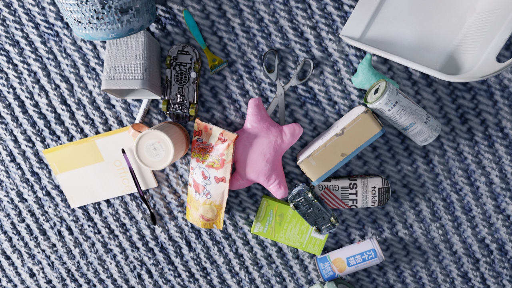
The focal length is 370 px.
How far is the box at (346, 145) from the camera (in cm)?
70.7
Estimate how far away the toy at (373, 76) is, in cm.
70.8
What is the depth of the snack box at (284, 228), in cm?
77.6
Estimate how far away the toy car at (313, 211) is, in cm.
73.1
